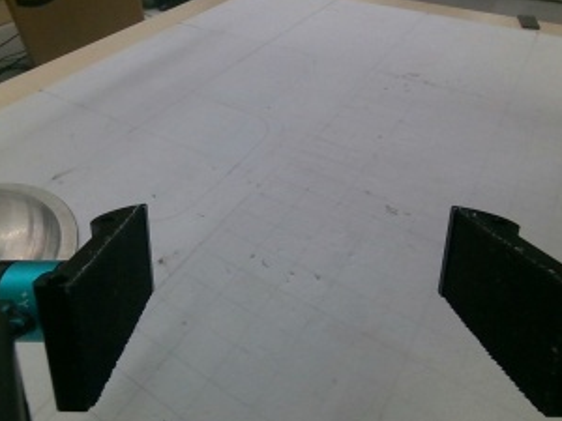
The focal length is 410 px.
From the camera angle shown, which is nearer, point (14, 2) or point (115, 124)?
point (115, 124)

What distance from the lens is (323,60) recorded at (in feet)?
1.437

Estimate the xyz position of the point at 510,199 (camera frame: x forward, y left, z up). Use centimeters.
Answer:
(28.3, -15.4, 0.8)

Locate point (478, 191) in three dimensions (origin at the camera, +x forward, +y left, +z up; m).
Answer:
(0.288, -0.135, 0.013)

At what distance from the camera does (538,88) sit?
40.2 centimetres

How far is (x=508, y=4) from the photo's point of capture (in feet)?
7.371

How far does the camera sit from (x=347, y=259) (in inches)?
9.42

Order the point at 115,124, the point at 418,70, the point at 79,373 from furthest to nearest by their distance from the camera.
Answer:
1. the point at 418,70
2. the point at 115,124
3. the point at 79,373

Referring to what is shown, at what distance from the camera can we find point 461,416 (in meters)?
0.178

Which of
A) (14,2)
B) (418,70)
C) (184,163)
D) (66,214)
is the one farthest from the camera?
(14,2)

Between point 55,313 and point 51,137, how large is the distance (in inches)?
12.03

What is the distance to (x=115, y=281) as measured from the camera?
0.083m

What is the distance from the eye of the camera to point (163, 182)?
0.284 metres

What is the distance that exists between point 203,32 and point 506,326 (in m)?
0.496

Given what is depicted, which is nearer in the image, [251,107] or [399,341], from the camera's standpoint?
[399,341]

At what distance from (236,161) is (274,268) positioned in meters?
0.105

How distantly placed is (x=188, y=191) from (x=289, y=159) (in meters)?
0.080

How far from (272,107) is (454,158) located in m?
0.156

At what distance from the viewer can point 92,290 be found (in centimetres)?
7.4

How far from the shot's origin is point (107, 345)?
0.079 m

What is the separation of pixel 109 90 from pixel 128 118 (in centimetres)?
6.1

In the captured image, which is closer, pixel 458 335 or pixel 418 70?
pixel 458 335

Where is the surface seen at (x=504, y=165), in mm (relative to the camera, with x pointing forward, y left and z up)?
(311, -166, 33)
